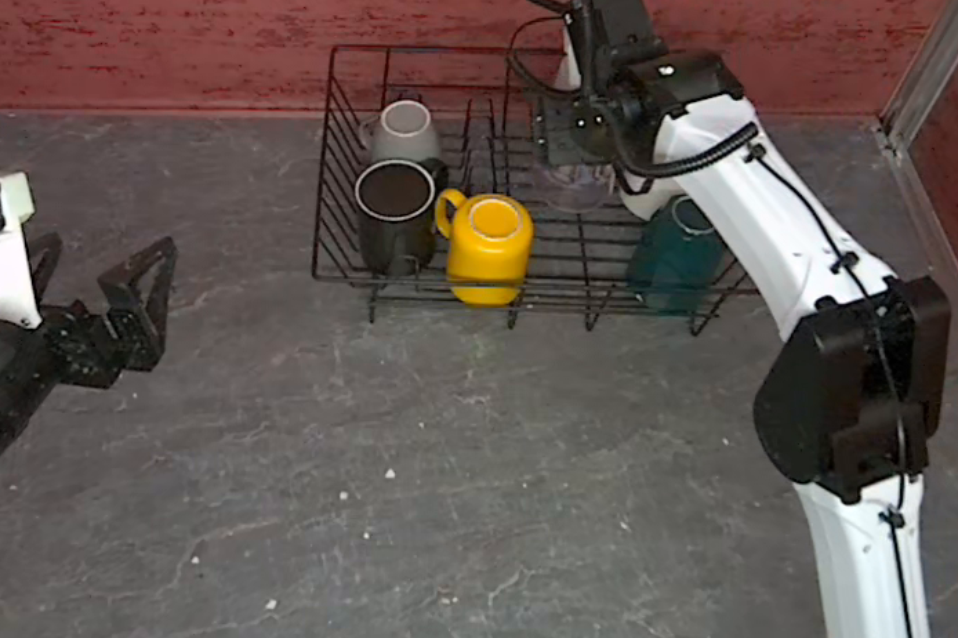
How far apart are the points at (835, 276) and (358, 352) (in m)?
0.53
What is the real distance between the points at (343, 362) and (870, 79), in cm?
75.0
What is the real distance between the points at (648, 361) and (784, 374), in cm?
41.2
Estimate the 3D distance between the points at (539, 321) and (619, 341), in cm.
8.5
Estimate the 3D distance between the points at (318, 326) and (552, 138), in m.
0.33
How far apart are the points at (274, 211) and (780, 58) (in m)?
0.63
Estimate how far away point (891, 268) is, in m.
0.61
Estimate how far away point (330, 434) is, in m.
0.97
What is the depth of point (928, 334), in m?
0.59
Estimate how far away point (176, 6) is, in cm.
114.5
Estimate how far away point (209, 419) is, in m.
0.98
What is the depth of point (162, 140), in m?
1.22
